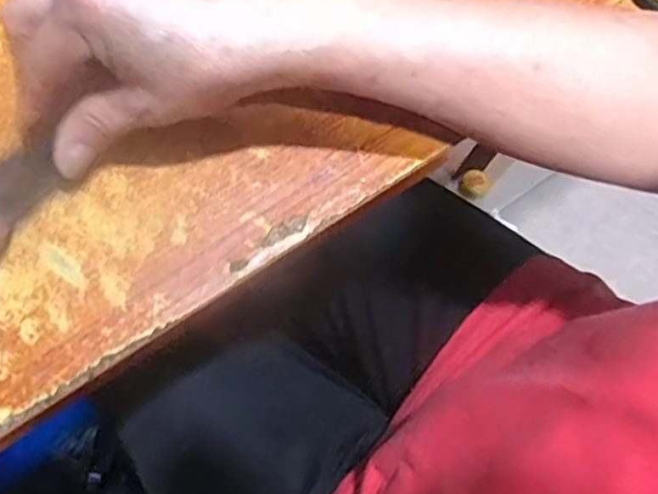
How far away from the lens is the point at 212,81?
0.819ft

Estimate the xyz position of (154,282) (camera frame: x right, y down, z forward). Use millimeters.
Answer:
(-80, 16, 288)

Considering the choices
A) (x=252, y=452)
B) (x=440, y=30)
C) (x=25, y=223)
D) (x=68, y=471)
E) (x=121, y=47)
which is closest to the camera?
(x=121, y=47)

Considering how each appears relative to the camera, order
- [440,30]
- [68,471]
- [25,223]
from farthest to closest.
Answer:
[68,471] > [25,223] > [440,30]

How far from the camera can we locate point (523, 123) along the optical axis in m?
0.277

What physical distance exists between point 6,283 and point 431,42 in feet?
0.703

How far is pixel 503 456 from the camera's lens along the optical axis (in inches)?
10.78

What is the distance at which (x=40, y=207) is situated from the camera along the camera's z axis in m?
0.293

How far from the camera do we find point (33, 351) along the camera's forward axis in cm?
27.4

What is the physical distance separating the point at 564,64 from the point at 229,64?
0.135 metres

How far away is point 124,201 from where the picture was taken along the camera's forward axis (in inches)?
11.71

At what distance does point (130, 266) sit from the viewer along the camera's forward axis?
0.948 feet

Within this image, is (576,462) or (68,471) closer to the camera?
(576,462)

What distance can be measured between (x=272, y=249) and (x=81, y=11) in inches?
5.16

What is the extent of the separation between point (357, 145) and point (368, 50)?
0.068 metres

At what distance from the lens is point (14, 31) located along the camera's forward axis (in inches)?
10.49

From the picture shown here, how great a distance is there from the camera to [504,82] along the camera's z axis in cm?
26.5

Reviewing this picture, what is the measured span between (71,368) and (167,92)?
12.7 cm

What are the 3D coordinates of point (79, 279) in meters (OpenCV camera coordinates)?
(-0.114, 0.015, 0.284)

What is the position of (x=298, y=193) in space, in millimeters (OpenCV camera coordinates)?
(-15, -26, 304)

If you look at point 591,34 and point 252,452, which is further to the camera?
point 252,452

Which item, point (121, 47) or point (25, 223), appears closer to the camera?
point (121, 47)

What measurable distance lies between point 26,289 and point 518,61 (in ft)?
0.771
